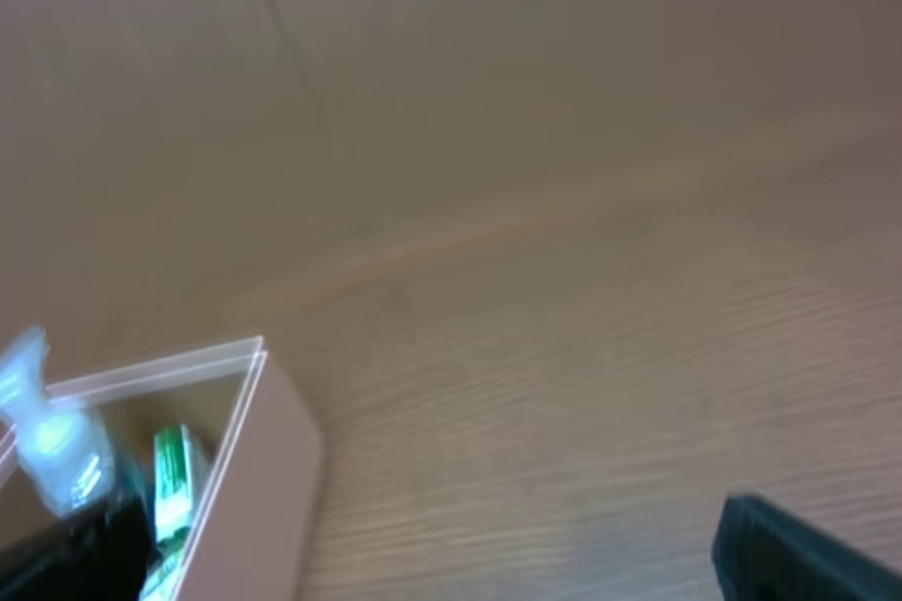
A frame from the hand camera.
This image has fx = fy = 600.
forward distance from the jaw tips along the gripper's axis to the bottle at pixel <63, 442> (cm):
20.8
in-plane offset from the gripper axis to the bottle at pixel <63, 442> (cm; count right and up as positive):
-21.1, -14.2
